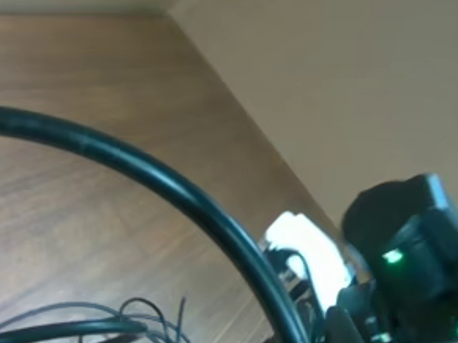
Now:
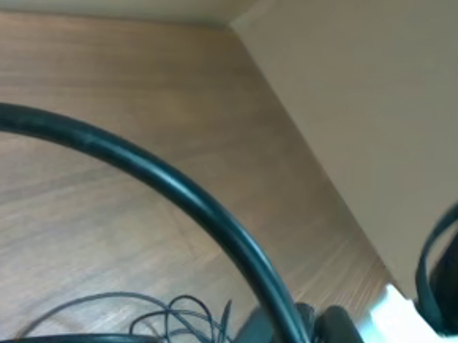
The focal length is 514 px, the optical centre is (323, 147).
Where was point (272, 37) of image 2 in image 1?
[212, 21]
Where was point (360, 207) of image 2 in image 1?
[317, 187]
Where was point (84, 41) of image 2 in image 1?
[5, 42]
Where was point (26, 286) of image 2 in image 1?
out of view
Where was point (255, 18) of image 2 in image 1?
[192, 3]
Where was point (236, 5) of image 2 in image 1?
out of view
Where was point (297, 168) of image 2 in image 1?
[249, 154]
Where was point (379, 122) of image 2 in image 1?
[329, 100]
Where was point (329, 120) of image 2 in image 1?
[278, 102]
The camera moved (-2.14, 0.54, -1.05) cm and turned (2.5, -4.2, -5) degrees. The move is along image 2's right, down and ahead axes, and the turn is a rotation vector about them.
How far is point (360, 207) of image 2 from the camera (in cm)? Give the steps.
Same point in image 1: (317, 187)
Lens distortion: small
Corrected for the turn = (317, 187) rotated by (-2.5, 4.2, 5) degrees = (350, 211)
Disparity in x = 350 − 360 = -10 px
Pixels from centre = 350 − 323 = 27 px
Depth = (focal length × move right − pixels from centre × move ahead) ÷ disparity = (514 × (-2.14) − 27 × (-1.05)) ÷ (-10) = (-1099.96 − (-28.35)) ÷ (-10) = -1071.61 ÷ (-10) = 107.2 cm
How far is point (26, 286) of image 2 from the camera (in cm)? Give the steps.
Same point in image 1: out of view, so can't triangulate
Depth ≈ 45.3 cm
